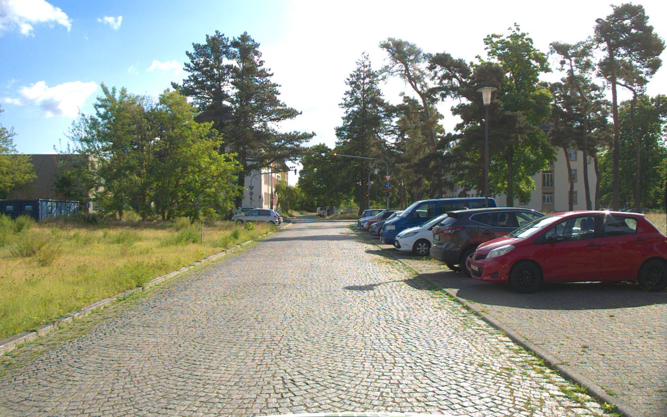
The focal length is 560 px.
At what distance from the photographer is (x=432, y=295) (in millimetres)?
10474

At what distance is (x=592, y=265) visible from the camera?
35.1 feet

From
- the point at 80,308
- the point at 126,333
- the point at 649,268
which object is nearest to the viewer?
the point at 126,333

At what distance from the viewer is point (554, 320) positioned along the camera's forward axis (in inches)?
315

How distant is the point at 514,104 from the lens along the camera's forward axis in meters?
54.5

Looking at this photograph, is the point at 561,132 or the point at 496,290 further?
the point at 561,132

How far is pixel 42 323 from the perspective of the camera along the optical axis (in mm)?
7477

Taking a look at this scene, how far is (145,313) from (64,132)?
38.9 m

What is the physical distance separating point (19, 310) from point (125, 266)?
6.27 m

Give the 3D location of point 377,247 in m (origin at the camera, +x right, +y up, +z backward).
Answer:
(1.67, -1.73, -24.26)

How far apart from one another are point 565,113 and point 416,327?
257 feet

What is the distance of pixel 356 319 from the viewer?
7.78 metres

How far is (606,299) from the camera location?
31.8 ft

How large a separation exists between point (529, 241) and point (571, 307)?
193 cm

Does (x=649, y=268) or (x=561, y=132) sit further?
(x=561, y=132)

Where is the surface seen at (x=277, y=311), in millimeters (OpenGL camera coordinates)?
(-937, -1542, -8514)

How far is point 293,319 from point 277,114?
58.7 m

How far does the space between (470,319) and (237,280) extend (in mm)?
5620

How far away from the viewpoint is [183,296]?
10234mm

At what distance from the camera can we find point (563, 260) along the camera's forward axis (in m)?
10.7

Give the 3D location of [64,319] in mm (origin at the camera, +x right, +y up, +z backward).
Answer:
(-3951, -1570, -8066)

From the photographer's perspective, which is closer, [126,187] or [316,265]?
[316,265]

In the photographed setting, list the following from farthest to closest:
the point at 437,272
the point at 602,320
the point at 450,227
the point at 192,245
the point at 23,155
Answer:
the point at 23,155 → the point at 192,245 → the point at 437,272 → the point at 450,227 → the point at 602,320
